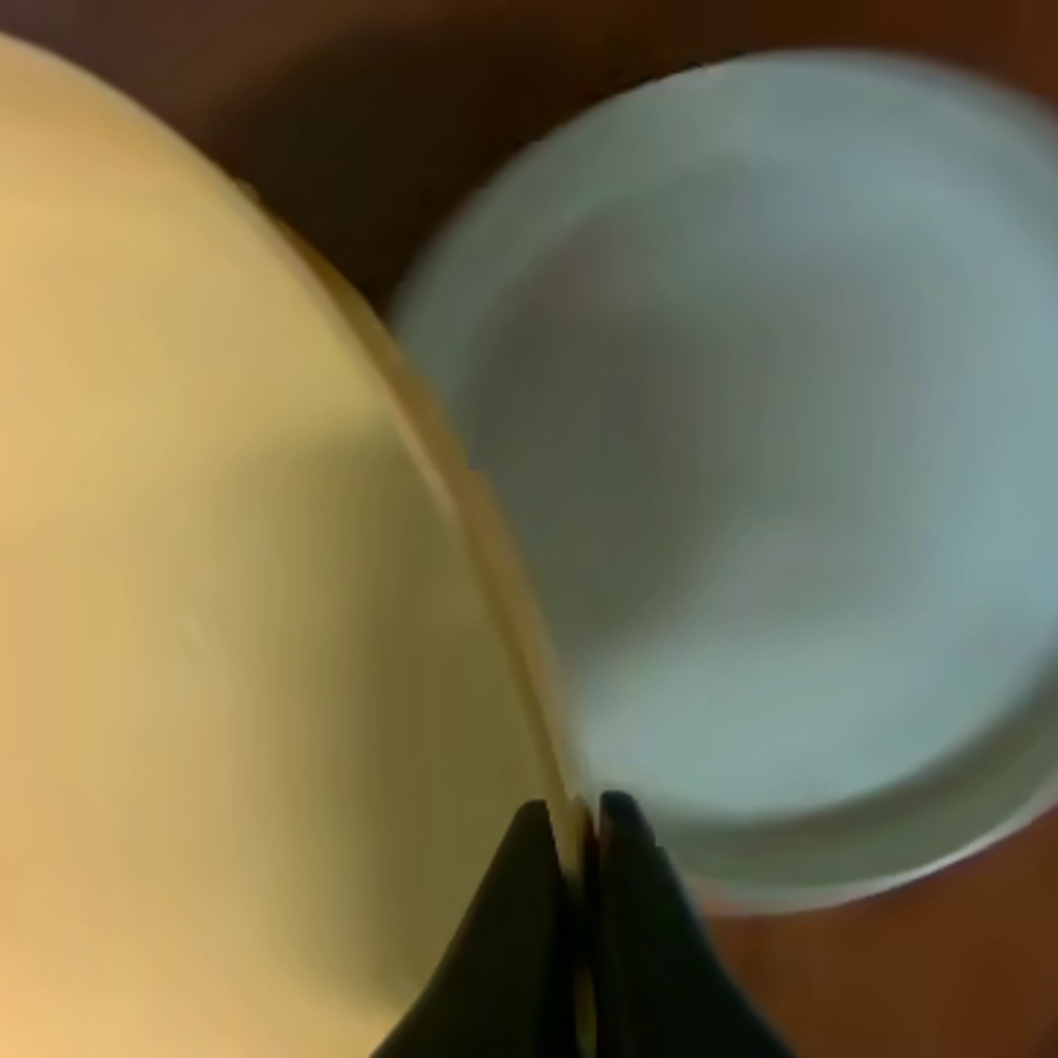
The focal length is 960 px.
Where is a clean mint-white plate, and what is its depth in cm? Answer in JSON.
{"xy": [856, 474], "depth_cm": 20.8}
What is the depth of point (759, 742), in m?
0.21
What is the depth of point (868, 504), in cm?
20.7
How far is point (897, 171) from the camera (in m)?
0.21
